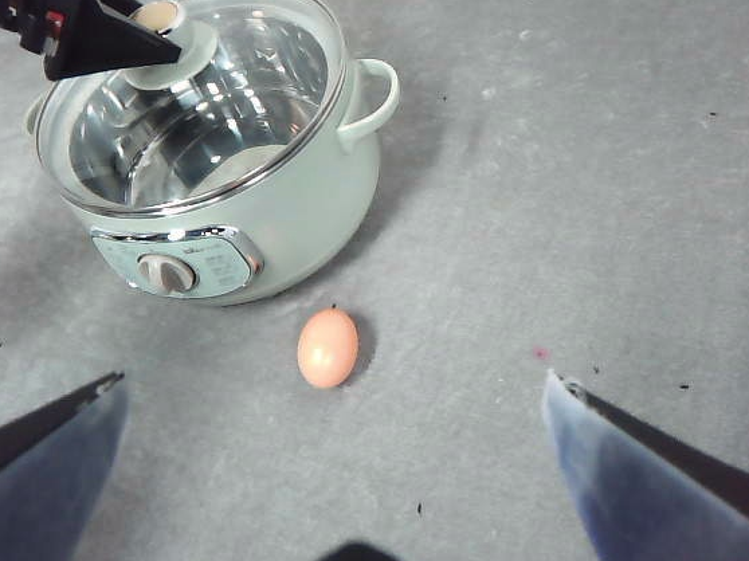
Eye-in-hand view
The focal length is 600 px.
In reality, the pot at (x=301, y=220) is 0.229 m wide.
The breadth of the egg at (x=328, y=346) is about 0.043 m.
The pot at (x=301, y=220) sits 0.415 m from the camera.
The depth of the egg at (x=328, y=346) is 0.413 m.
